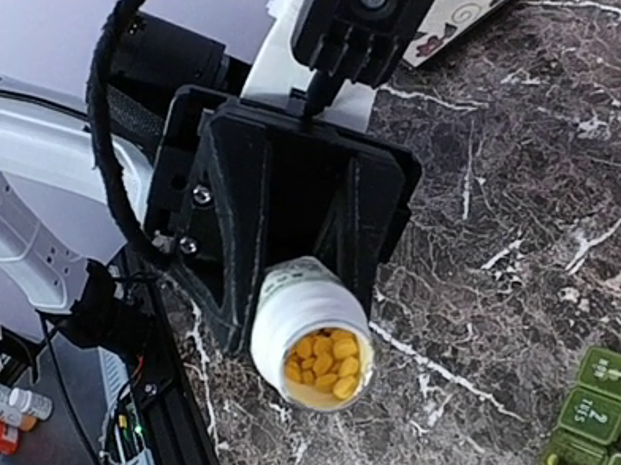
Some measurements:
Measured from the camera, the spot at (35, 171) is 317 mm away.
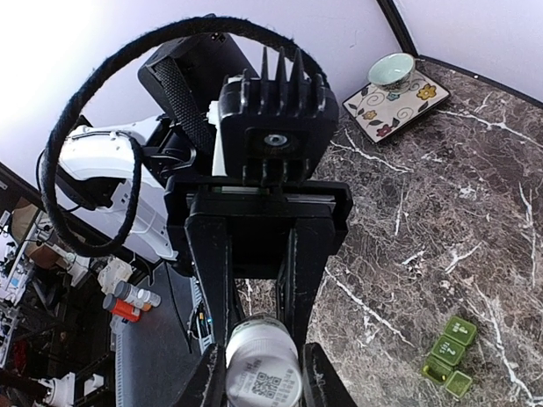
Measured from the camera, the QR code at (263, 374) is 82 mm away.
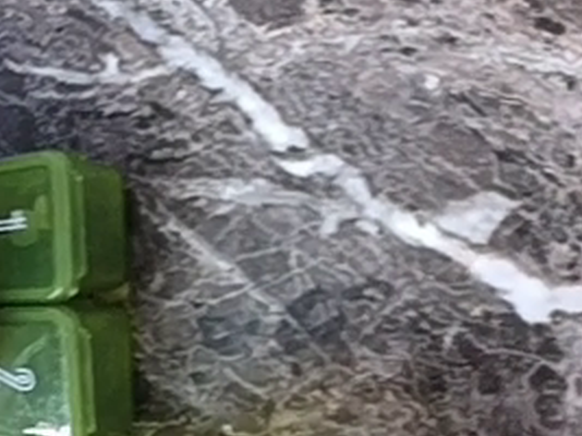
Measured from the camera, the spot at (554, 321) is 121 mm away.
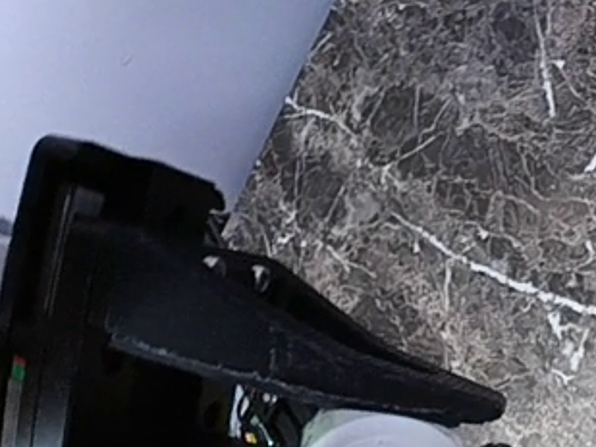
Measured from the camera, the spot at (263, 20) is 762 mm away.
